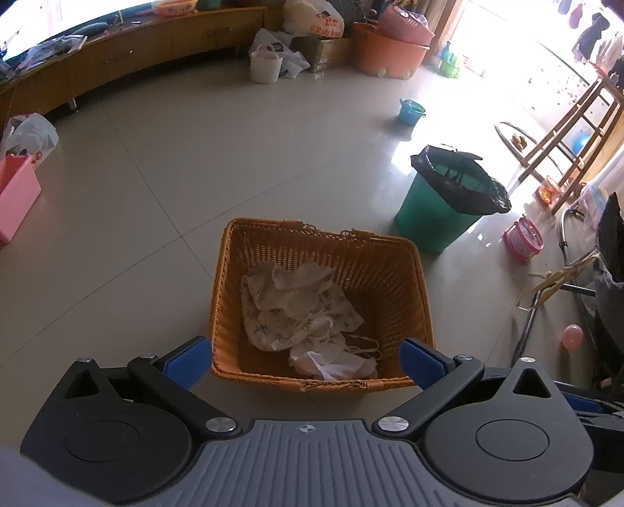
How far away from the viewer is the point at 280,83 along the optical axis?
4.117ft

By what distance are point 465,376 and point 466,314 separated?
2.661 ft

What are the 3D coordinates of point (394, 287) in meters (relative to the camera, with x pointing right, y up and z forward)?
(0.192, -0.037, 0.637)

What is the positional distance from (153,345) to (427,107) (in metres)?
1.78

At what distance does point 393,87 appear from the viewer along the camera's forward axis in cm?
148.9

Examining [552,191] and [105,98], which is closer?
[105,98]

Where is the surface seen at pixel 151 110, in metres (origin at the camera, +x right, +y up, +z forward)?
(-0.684, 0.702, 1.010)

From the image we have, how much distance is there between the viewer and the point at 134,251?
2.297 ft

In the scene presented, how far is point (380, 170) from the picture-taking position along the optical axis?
40.39 inches

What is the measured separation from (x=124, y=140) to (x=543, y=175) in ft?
7.59

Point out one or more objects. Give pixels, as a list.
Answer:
- wicker basket (321, 380)

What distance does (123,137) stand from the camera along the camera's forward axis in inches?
35.79

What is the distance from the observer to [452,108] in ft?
5.04

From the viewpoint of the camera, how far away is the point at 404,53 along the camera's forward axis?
138.5 centimetres

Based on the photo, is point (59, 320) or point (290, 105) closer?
point (59, 320)

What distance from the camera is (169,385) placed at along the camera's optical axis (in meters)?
0.08

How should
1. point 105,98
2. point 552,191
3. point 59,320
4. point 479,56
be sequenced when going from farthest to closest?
1. point 479,56
2. point 552,191
3. point 105,98
4. point 59,320

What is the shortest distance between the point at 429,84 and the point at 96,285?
2275mm
